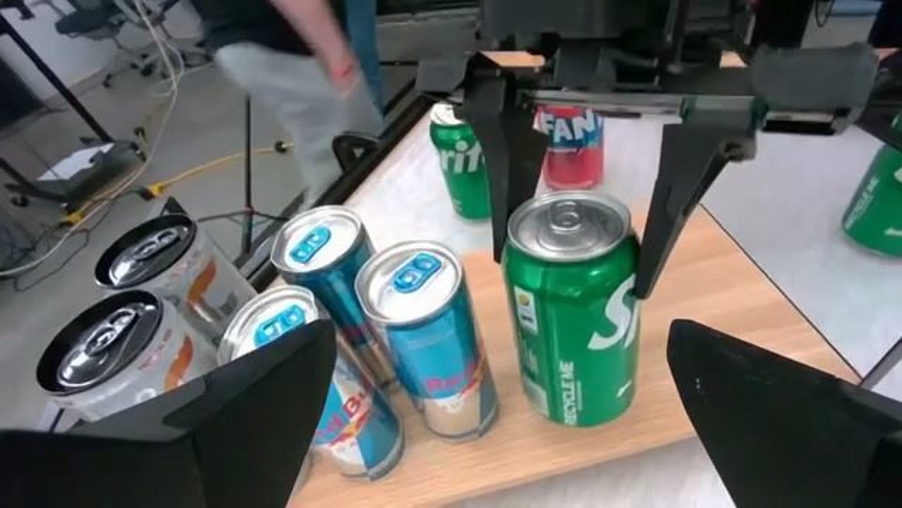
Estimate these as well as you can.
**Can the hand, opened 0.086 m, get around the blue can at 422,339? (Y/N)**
Y

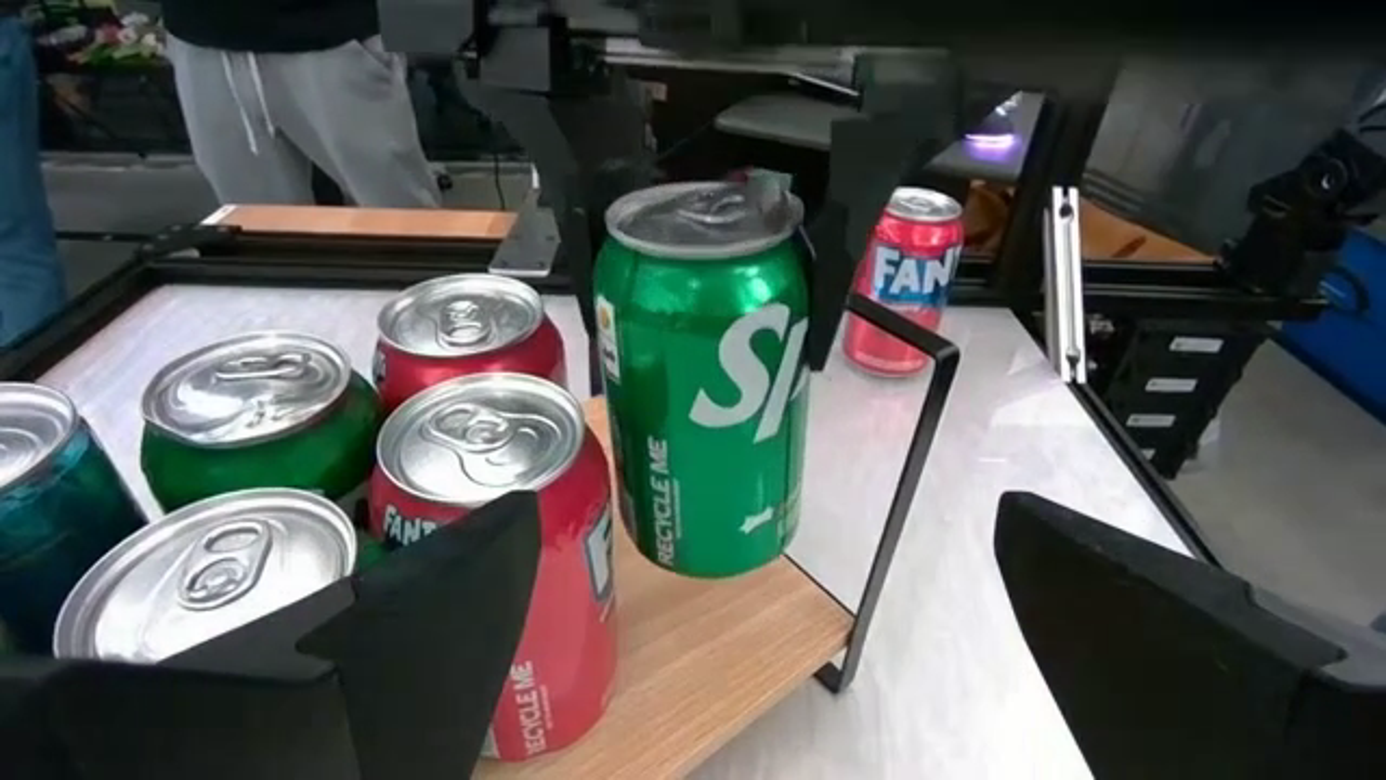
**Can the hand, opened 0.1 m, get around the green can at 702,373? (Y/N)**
Y

